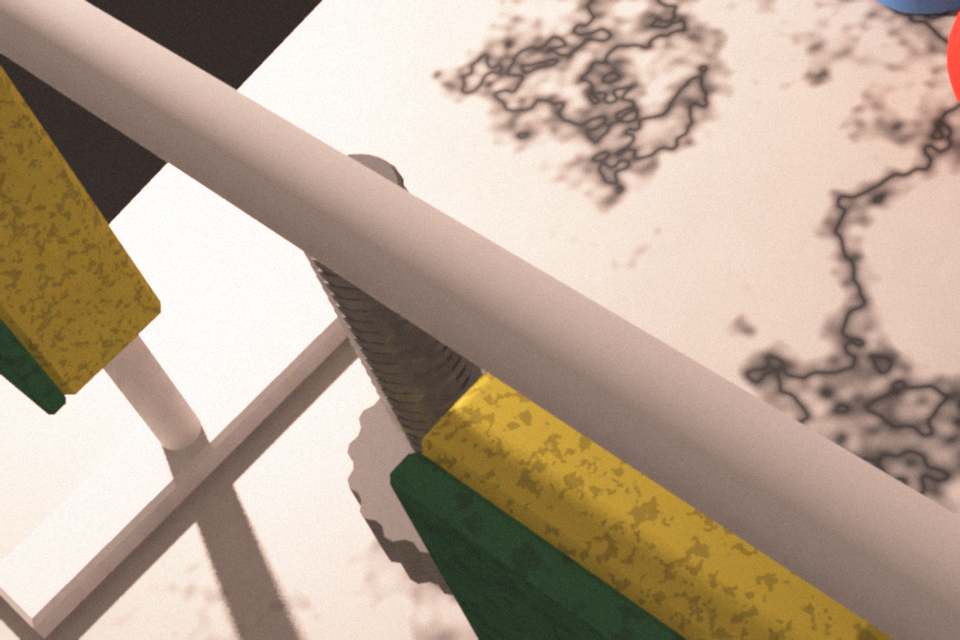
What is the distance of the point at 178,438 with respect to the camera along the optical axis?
0.517 meters

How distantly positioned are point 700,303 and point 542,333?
336 millimetres

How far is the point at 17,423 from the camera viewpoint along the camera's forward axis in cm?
56.1

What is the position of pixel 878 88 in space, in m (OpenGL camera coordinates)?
(0.147, 0.086, -0.559)

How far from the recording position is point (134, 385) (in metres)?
0.490

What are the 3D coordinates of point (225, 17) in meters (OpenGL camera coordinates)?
(-0.286, 0.340, -1.700)

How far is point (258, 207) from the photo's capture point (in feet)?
0.736

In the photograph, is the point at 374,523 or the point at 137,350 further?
the point at 137,350

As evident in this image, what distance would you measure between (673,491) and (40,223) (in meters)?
0.206

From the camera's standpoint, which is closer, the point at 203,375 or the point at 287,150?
the point at 287,150

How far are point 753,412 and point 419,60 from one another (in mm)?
464

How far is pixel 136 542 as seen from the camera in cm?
51.3

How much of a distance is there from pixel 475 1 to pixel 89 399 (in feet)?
0.758

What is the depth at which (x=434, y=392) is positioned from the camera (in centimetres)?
27.4

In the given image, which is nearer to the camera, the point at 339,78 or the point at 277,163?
the point at 277,163

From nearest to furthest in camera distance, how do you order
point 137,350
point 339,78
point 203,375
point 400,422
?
point 400,422 < point 137,350 < point 203,375 < point 339,78

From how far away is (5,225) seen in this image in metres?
0.337

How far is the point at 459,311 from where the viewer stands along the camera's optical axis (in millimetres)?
200

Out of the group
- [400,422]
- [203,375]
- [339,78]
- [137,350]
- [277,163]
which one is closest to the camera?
[277,163]

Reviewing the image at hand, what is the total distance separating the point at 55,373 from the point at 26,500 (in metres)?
0.187

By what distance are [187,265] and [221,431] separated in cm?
9.2

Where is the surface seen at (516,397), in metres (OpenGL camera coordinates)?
(0.005, -0.011, -0.219)

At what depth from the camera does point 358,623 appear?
48.0cm
